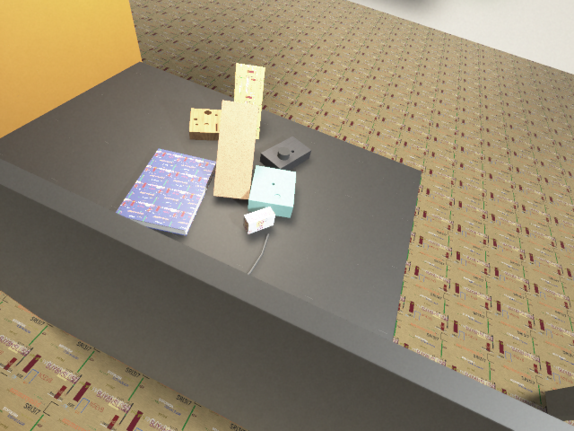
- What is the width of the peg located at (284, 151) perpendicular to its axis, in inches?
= 1.4
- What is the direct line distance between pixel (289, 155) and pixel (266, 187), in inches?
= 5.9
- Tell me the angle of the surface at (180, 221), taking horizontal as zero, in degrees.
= 0
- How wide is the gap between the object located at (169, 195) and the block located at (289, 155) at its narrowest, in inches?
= 5.2
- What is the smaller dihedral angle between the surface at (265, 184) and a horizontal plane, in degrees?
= 0
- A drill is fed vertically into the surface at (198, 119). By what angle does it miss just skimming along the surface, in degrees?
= 89
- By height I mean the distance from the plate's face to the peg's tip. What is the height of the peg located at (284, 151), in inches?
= 0.8
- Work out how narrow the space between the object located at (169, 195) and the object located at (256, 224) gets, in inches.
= 4.9
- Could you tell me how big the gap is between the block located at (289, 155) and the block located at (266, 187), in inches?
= 0.6
